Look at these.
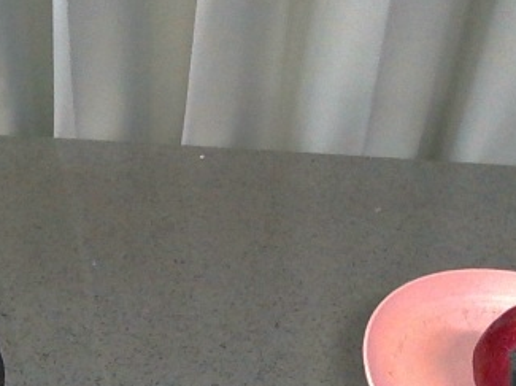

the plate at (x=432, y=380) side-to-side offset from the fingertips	0.150 meters right
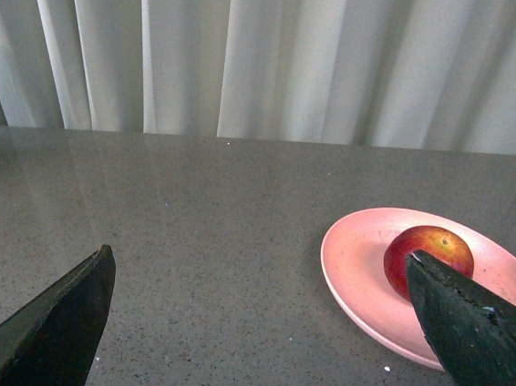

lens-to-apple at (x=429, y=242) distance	0.356 meters
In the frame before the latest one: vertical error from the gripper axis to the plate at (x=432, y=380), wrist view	0.226 meters down
